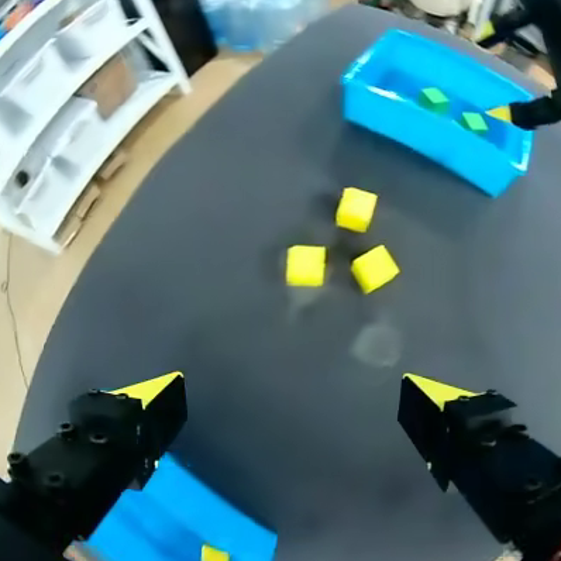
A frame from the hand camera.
(1) If the arm on the image's right takes whichever of the two is further right, which does it take, the green cube at (433, 97) or the small yellow plastic cube at (303, 257)?
a) the small yellow plastic cube
b) the green cube
Solution: b
(2) If the green cube at (433, 97) were moved slightly leftward in the frame, would it get farther from the small yellow plastic cube at (303, 257) in the image?
a) yes
b) no
Solution: b
(3) In a Cartesian frame with y pointing up over the image, would subtracting the y of the small yellow plastic cube at (303, 257) from the y of the green cube at (433, 97) give a negative or positive number?
a) positive
b) negative
Solution: a
